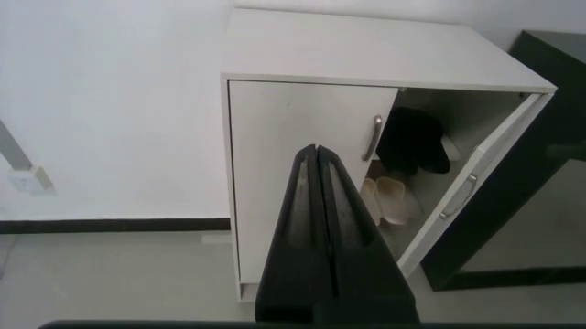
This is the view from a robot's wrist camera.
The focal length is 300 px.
The z-distance from the camera to the surface at (560, 187) is 668 mm.
The surface at (131, 116) sits 760 mm from the camera.
The surface at (254, 274) lies at a distance from the surface at (348, 153) of about 465 mm.
Of the surface at (570, 206) and the surface at (158, 18), the camera is closer to the surface at (158, 18).
In camera coordinates, the surface at (348, 153) has a depth of 519 mm.
The distance from the camera to the surface at (65, 165) is 852 mm.
The distance from the camera to the surface at (254, 274) is 802 mm.
